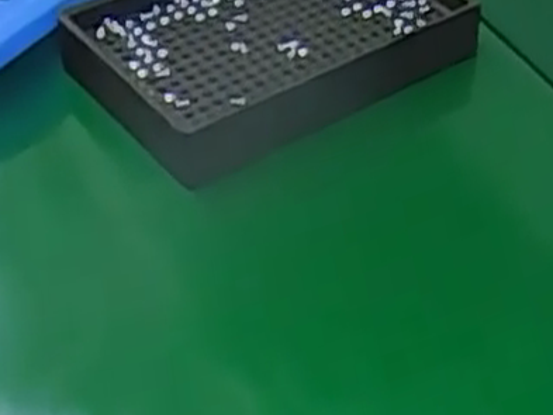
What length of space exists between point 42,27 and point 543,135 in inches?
8.22

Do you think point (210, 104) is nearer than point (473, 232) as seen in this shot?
Yes

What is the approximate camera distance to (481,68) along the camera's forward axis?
433mm

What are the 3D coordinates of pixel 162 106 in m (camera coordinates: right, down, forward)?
(-0.039, -0.035, 0.373)

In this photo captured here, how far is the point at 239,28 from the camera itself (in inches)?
16.28

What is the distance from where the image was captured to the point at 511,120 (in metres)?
0.443

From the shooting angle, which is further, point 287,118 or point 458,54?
point 458,54

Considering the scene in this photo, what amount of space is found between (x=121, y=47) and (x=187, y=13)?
31 millimetres

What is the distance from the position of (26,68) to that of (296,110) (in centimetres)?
11.7

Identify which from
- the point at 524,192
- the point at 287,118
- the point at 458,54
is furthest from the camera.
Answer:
the point at 524,192

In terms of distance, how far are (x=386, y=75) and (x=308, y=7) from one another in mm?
52

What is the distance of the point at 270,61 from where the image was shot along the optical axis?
1.300 feet

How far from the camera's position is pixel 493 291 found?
1.594 feet

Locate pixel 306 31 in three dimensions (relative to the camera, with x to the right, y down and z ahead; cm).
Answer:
(1.2, -6.8, 41.1)

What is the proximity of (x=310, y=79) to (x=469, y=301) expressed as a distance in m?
0.163

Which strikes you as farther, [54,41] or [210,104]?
[54,41]

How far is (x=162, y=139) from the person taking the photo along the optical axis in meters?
0.361

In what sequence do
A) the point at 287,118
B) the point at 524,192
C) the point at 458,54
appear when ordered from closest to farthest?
the point at 287,118
the point at 458,54
the point at 524,192

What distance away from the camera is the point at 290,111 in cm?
37.3

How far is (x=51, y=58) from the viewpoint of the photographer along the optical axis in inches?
16.70

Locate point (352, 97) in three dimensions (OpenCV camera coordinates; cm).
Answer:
(2.8, -4.0, 38.9)

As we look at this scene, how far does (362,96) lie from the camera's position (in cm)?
39.2
